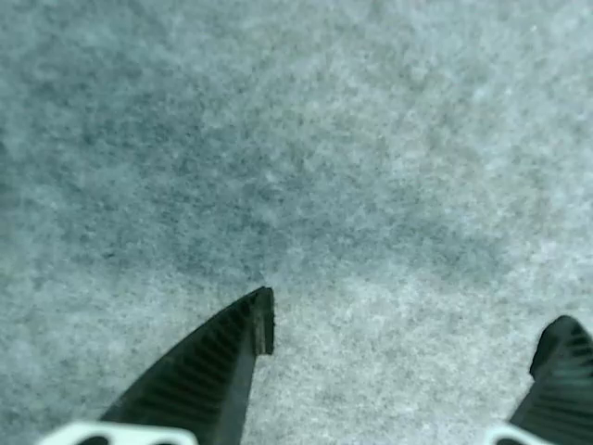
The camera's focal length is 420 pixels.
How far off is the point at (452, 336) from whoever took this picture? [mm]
131 millimetres
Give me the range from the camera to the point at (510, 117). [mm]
115 millimetres
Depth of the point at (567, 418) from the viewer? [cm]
7.4 centimetres
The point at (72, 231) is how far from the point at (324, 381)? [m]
0.088 metres
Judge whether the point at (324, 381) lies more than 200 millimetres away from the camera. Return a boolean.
false
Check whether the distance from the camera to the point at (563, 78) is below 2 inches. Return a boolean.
false
